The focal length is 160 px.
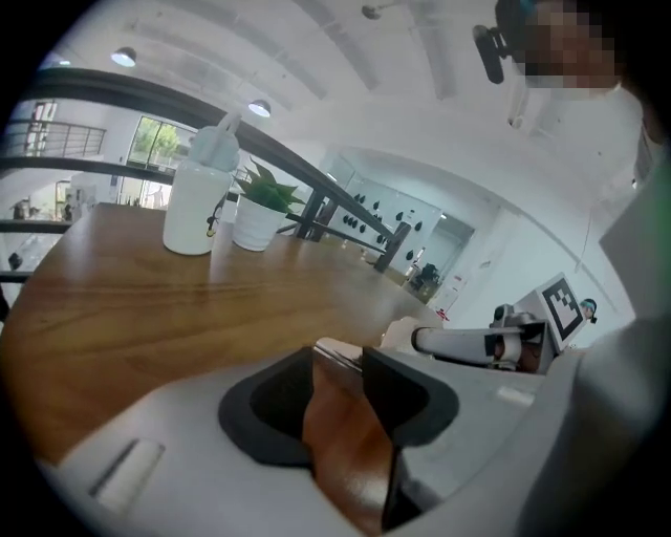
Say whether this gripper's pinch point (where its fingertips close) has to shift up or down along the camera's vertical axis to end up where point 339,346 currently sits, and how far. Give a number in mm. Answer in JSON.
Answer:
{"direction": "down", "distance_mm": 29}

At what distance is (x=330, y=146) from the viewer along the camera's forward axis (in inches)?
112.79

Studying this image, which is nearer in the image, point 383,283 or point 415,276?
point 383,283

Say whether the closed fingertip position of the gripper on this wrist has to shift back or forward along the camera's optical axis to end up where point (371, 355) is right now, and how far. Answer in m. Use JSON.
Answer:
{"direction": "back", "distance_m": 0.022}

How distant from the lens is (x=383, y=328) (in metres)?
0.296

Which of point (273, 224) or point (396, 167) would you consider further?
point (396, 167)

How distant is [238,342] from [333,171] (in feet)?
14.671

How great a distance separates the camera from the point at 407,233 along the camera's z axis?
2053 millimetres

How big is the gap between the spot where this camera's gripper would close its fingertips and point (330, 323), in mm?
125

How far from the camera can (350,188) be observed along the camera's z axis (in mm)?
4229

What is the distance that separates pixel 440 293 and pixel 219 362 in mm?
3165

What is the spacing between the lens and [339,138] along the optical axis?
2552 mm

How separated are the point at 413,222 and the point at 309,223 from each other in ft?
11.692

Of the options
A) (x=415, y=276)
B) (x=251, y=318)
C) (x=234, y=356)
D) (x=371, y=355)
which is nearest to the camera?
(x=371, y=355)

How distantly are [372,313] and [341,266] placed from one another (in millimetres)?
236

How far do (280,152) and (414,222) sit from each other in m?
3.803

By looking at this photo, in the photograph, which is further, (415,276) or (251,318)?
(415,276)

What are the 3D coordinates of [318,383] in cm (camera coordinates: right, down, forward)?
(-1.8, 10.8, 13.4)

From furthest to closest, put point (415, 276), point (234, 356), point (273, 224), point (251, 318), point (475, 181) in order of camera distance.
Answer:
point (415, 276) > point (475, 181) > point (273, 224) > point (251, 318) > point (234, 356)

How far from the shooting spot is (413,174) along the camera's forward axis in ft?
10.450

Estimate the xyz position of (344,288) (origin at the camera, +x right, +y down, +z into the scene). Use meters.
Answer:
(0.018, 0.043, 0.380)

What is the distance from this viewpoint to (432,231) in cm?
370.4

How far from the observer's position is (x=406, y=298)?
60.1cm

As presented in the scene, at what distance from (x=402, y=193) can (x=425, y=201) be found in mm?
633

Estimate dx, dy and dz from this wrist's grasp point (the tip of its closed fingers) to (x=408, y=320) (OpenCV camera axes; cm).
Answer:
(7.2, 0.2, 5.4)

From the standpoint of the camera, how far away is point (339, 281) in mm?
405

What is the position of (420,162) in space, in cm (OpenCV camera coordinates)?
(115.5, -150.5, 178.5)
